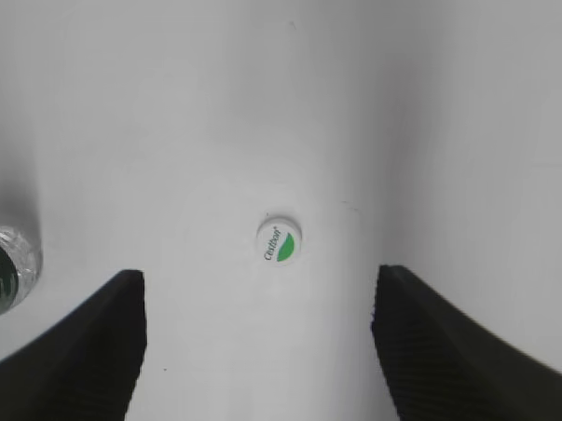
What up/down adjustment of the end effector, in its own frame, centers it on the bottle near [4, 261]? Down: 8.1 cm
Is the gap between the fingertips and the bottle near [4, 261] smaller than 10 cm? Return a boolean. False
